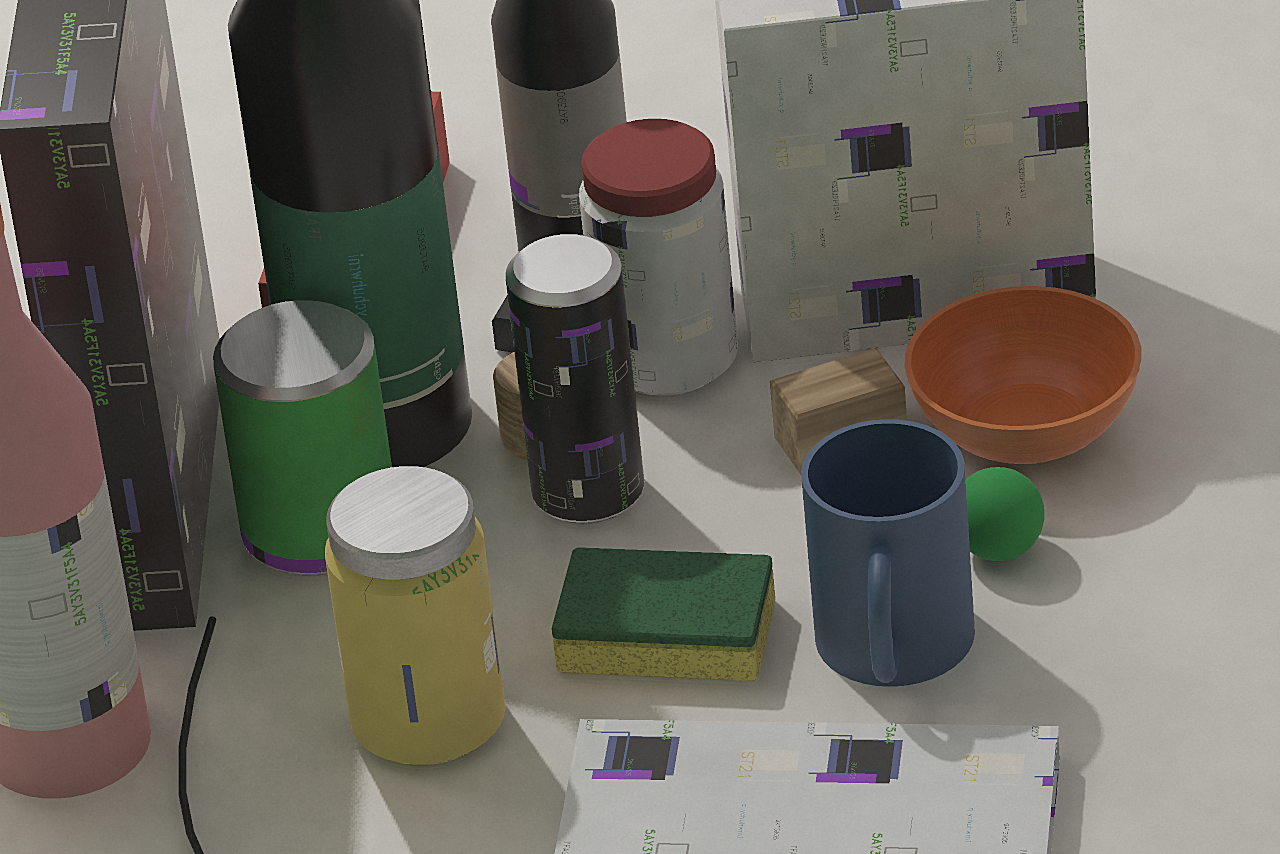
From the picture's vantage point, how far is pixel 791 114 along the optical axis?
8.763 ft

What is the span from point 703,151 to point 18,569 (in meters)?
0.416

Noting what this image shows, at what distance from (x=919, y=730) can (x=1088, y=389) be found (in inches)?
10.38

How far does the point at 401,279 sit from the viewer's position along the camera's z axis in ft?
8.689

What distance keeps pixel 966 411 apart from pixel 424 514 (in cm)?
33.2

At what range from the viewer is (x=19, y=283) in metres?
2.860

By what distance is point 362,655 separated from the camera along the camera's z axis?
2509mm

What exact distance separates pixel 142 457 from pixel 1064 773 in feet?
1.431

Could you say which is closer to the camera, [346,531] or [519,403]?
[346,531]

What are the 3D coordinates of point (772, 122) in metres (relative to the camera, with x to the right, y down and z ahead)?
(0.062, -0.142, 2.673)

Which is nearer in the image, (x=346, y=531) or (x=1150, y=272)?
(x=346, y=531)

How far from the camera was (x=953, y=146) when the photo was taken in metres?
2.690

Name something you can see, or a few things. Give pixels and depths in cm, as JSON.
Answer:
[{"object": "jar", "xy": [665, 248], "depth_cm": 268.3}]

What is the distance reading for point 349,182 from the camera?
2.607m

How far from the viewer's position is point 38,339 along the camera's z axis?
8.001 feet

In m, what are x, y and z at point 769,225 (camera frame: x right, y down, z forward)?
(0.061, -0.095, 2.709)

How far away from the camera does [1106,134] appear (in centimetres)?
288.3

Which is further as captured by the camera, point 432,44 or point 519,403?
point 432,44
